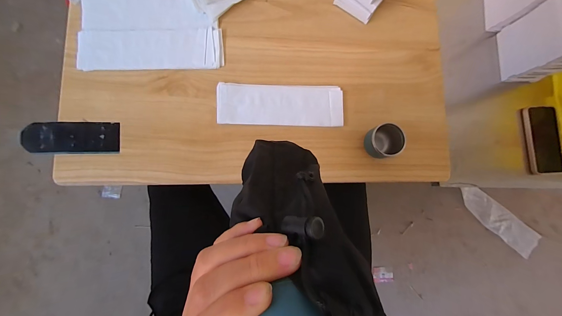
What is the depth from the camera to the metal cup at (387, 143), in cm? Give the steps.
Edge pixels: (363, 141), (405, 141)
True size across the view ~ 8.2 cm
Apparent size = 405 - 363 = 42 px
Focal length ~ 250 px
Depth = focal length * true size / apparent size = 250 * 8.2 / 42 = 48.8 cm
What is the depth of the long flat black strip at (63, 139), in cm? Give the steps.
Edge pixels: (19, 137), (120, 137)
True size across the view ~ 18.6 cm
Apparent size = 120 - 19 = 101 px
Depth = focal length * true size / apparent size = 250 * 18.6 / 101 = 46.0 cm
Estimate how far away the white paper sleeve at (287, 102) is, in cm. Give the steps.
Edge pixels: (216, 103), (343, 107)
True size across the view ~ 25.5 cm
Apparent size = sqrt((343 - 216)**2 + (107 - 103)**2) = 127 px
Depth = focal length * true size / apparent size = 250 * 25.5 / 127 = 50.2 cm
